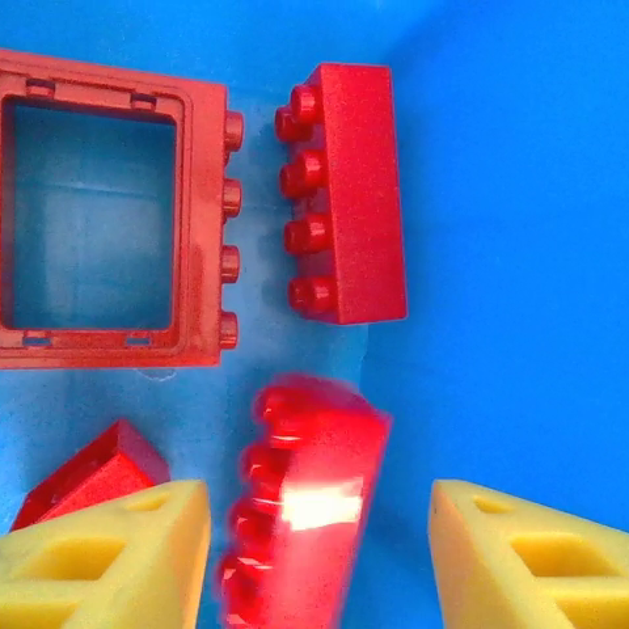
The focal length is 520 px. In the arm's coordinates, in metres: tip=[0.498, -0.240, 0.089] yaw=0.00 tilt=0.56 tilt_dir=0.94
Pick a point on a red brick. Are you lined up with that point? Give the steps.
Red brick: at (299, 505)
Where the gripper would land: (292, 481)
Offset right in the image: about 0.002 m
Offset up in the image: about -0.005 m
Image right, in the arm's axes = (cos(yaw), sin(yaw)) = (cos(0.00), sin(0.00)) = (1.000, 0.000)
Image up, in the arm's axes = (-sin(yaw), cos(yaw)) = (0.000, 1.000)
Move = offset right * image right + offset up * image up = 0.002 * (1.000, 0.000) + (-0.005) * (0.000, 1.000) = (0.002, -0.005) m
Goal = tip + move = (0.498, -0.240) + (0.002, -0.005) = (0.500, -0.245) m
Length of the move = sqrt(0.002^2 + (-0.005)^2) = 0.005 m
Lined up (within 0.02 m)? 0.005 < 0.02, so yes
